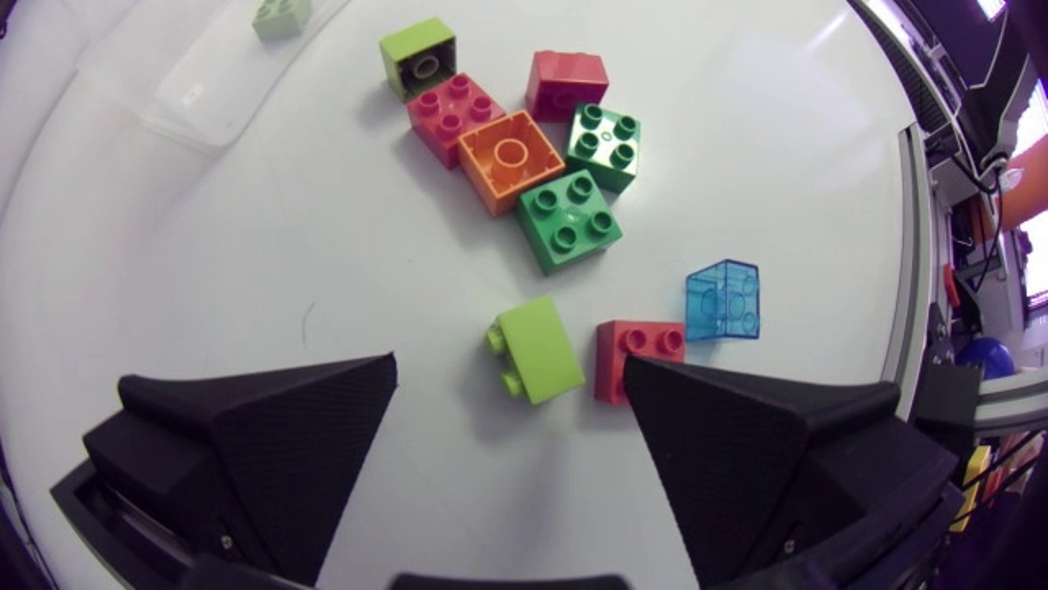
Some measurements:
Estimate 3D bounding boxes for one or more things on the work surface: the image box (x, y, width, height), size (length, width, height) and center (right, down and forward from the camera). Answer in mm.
- red toy block: [406, 74, 100, 95]; [32, 32, 23]; [-31, -76, 148] mm
- orange toy block: [458, 110, 107, 106]; [37, 37, 25]; [-7, -52, 147] mm

